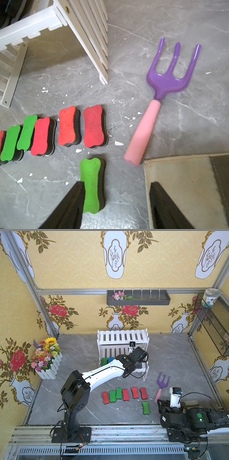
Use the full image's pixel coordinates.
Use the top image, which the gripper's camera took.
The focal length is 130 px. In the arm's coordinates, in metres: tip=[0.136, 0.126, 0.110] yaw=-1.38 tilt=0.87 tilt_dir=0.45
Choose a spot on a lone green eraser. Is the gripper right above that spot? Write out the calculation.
Lone green eraser: at (92, 184)
Going straight down, the gripper lands at: (137, 178)
Gap right in the image ≈ -0.065 m
Gap up in the image ≈ -0.008 m
Image right, in the arm's axes = (cos(yaw), sin(yaw)) = (cos(-1.38), sin(-1.38)) = (0.190, -0.982)
Image up, in the arm's axes = (-sin(yaw), cos(yaw)) = (0.982, 0.190)
Move = gap right × image right + gap up × image up = -0.065 × (0.190, -0.982) + (-0.008) × (0.982, 0.190) = (-0.020, 0.062) m
New position = tip + move = (0.136, 0.126) + (-0.020, 0.062) = (0.116, 0.188) m
Length of the move = √((-0.020)² + 0.062²) = 0.065 m
Lined up (within 0.02 m)? 0.065 ≥ 0.02, so no
